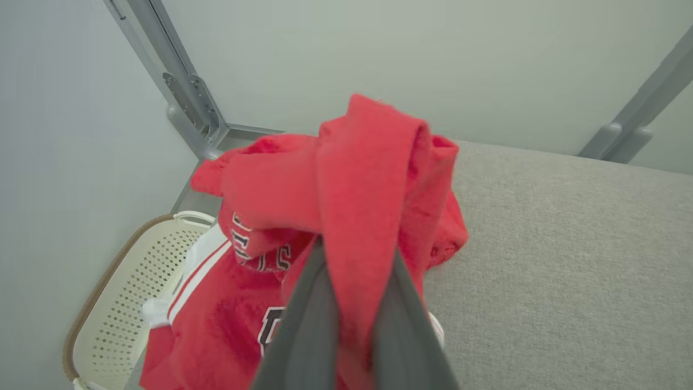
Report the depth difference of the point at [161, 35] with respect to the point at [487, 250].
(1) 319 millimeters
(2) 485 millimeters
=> (1)
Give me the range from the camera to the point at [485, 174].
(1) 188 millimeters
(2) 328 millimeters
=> (2)
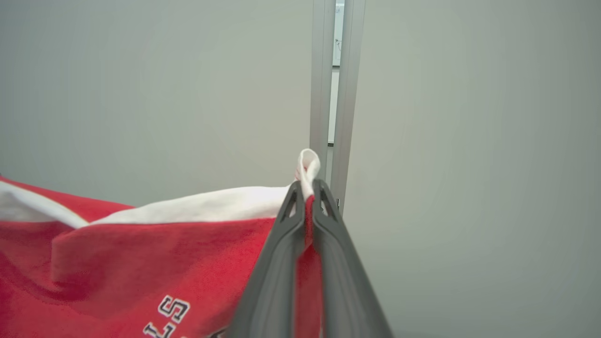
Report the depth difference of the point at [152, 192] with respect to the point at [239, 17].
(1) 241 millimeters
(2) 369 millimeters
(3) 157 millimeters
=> (3)
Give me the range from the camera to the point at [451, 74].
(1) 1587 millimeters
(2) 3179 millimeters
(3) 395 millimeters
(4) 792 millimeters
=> (3)
